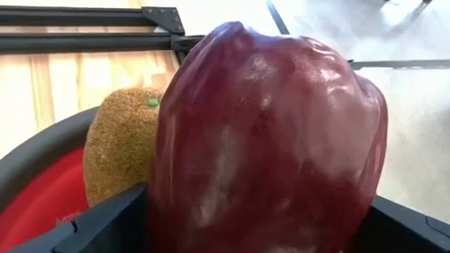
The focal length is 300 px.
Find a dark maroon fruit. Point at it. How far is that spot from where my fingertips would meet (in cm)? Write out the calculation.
Where the fingertips would meet: pixel (246, 197), depth: about 10.9 cm
Dark maroon fruit: pixel (265, 157), depth: about 6.7 cm
Forward = object depth - fingertip depth = 6.7 - 10.9 = -4.2 cm
Right of the fingertips: about 0.0 cm
Down from the fingertips: about -1.6 cm
Distance = sqrt(forward^2 + right^2 + down^2) = sqrt((-4.2)^2 + 0.0^2 + (-1.6)^2) = 4.5 cm
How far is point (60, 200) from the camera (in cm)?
15.2
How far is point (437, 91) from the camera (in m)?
2.239
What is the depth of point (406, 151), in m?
1.805
